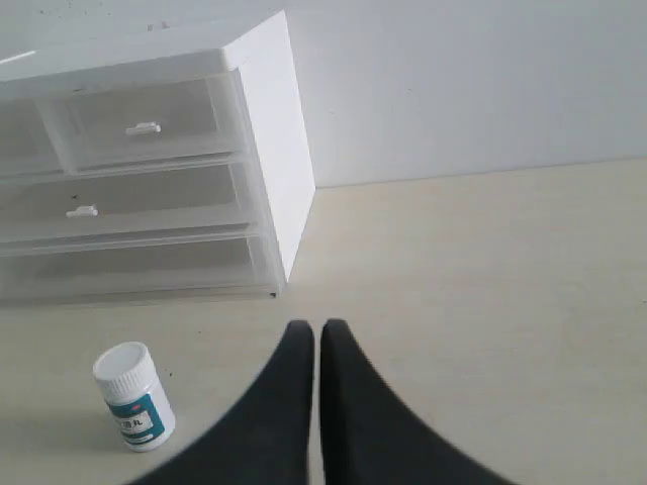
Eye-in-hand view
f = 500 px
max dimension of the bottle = 77 mm
